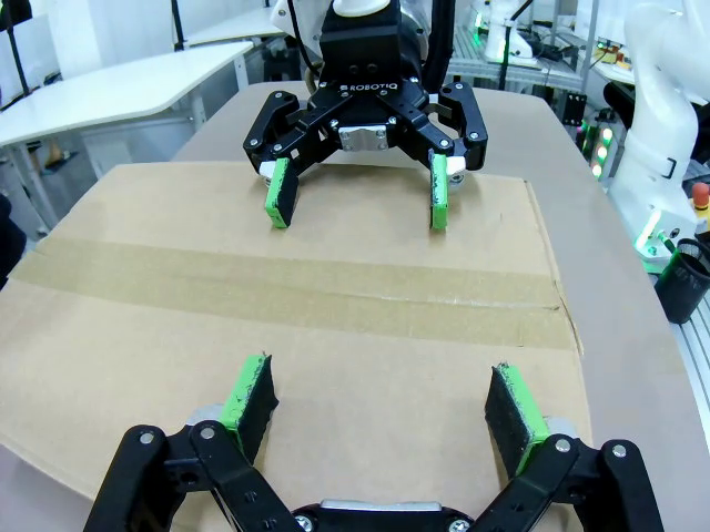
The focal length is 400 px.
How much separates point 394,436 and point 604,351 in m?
0.233

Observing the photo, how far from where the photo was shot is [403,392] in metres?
0.149

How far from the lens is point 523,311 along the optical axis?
18.0cm

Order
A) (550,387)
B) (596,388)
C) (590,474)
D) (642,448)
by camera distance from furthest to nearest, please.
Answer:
(596,388)
(642,448)
(550,387)
(590,474)

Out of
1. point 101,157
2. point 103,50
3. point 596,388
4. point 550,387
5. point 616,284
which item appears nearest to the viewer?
point 550,387

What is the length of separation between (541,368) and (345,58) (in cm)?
20.5

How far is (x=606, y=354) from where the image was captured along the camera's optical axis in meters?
0.275

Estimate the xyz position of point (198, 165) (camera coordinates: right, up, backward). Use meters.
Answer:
(-0.121, 0.081, -0.285)

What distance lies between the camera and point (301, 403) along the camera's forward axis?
5.77 inches

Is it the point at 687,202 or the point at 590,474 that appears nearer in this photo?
the point at 590,474

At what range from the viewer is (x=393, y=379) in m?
0.153

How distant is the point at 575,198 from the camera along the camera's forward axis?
42.9cm

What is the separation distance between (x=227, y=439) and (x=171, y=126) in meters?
1.981

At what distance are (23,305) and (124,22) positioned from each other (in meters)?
1.801

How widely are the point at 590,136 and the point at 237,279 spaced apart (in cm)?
203.8

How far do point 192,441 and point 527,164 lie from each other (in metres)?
0.511

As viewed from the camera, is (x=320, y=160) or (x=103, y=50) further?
(x=103, y=50)

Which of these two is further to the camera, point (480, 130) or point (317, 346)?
point (480, 130)

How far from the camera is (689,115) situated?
1.310ft

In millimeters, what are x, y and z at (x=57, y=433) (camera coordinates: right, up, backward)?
(-131, -71, -131)

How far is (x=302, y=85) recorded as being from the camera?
0.712m

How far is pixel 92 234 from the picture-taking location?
0.231 meters

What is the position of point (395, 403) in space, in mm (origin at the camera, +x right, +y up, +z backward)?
(15, -50, -145)
